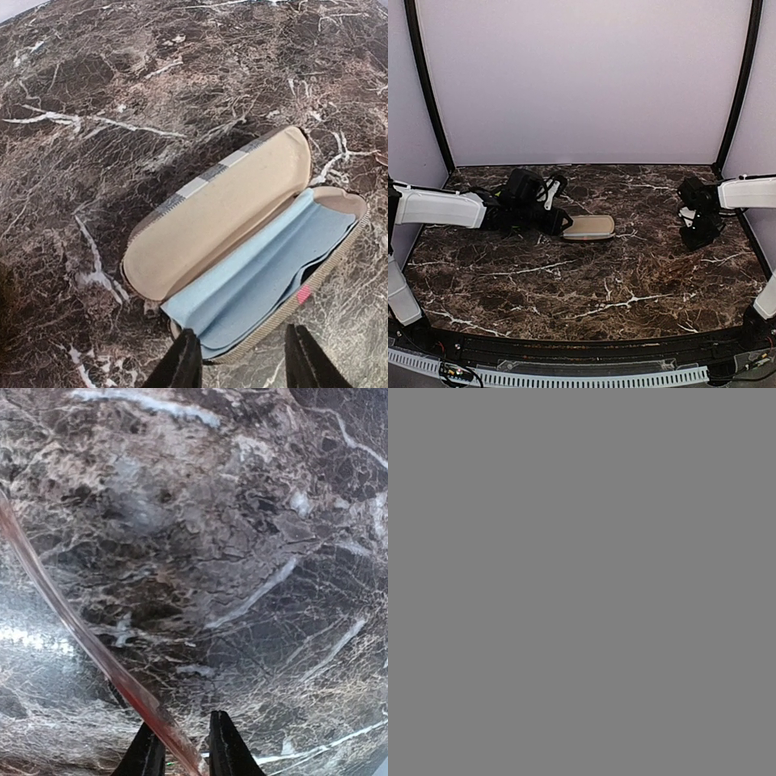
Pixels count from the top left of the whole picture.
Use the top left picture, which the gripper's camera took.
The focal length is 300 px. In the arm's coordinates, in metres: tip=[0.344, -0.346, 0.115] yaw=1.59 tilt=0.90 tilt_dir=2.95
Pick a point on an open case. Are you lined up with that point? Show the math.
Open case: pixel (245, 242)
Spot straight below the gripper: (213, 330)
Error right in the image: about 0.023 m
Error up in the image: about 0.059 m
Image right, in the arm's axes = (cos(yaw), sin(yaw)) = (cos(1.59), sin(1.59)) = (-0.019, 1.000)
Image up, in the arm's axes = (-sin(yaw), cos(yaw)) = (-1.000, -0.019)
Move = error right * image right + error up * image up = 0.023 * (-0.019, 1.000) + 0.059 * (-1.000, -0.019) = (-0.059, 0.022) m
Goal = tip + move = (0.344, -0.346) + (-0.059, 0.022) = (0.285, -0.324) m
Distance to move = sqrt((-0.059)^2 + 0.022^2) = 0.063 m
Lined up (within 0.02 m)? 0.063 >= 0.02, so no
